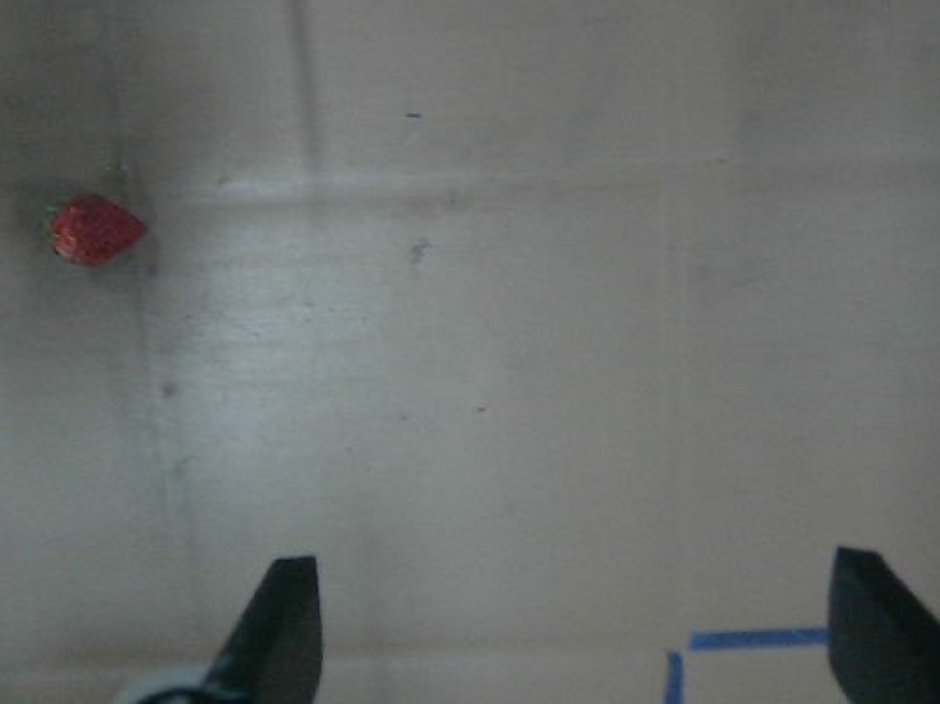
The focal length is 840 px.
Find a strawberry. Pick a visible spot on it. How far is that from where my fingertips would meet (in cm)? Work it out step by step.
Where the fingertips would meet: at (569, 575), depth: about 16.0 cm
Strawberry: at (92, 230), depth: about 36.7 cm
Forward = object depth - fingertip depth = 36.7 - 16.0 = 20.7 cm
Right of the fingertips: about -19.3 cm
Down from the fingertips: about -7.7 cm
Straight-line distance = sqrt(forward^2 + right^2 + down^2) = sqrt(20.7^2 + (-19.3)^2 + (-7.7)^2) = 29.3 cm
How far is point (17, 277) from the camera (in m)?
0.391
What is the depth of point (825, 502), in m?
0.409
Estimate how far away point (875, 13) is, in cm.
36.6
